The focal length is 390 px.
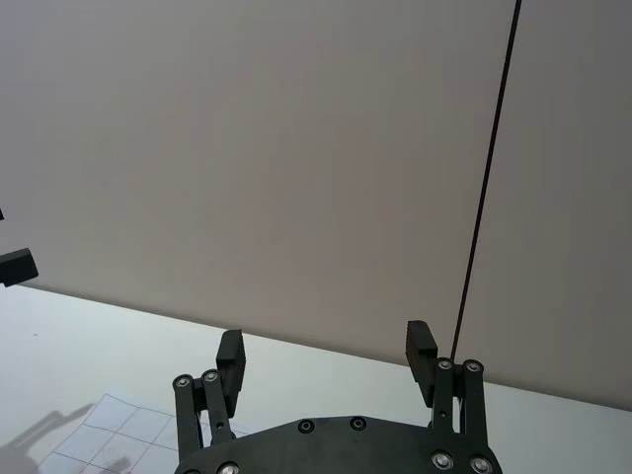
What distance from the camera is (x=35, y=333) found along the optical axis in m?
0.492

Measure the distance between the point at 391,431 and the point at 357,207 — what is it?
0.361m

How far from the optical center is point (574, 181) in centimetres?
38.7

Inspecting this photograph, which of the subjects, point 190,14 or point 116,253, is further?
point 116,253

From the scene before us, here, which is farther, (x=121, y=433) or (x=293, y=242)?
(x=293, y=242)

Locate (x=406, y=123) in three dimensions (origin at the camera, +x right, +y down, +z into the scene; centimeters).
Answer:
(9.4, -12.1, 41.3)

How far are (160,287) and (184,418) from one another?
0.467 meters

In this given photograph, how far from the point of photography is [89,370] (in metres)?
0.443

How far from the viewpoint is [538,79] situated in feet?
1.219

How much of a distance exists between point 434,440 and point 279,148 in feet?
1.301

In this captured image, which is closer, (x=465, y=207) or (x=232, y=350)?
(x=232, y=350)

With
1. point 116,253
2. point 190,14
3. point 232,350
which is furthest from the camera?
point 116,253

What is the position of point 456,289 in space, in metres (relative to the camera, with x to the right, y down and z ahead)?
(0.160, 0.061, 0.446)

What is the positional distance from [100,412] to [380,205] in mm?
370

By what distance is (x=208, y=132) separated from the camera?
1.548 ft

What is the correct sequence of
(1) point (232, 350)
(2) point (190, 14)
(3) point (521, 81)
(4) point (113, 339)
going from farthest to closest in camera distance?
1. (4) point (113, 339)
2. (2) point (190, 14)
3. (3) point (521, 81)
4. (1) point (232, 350)

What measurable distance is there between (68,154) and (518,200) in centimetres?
57.6

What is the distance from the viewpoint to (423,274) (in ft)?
1.479

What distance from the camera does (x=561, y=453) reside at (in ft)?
1.262

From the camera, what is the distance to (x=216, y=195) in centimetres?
49.2

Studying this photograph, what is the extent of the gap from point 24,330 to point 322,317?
386 millimetres

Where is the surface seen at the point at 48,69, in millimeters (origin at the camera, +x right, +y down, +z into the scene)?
(-353, -220, 504)

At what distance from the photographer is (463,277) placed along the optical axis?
17.33 inches
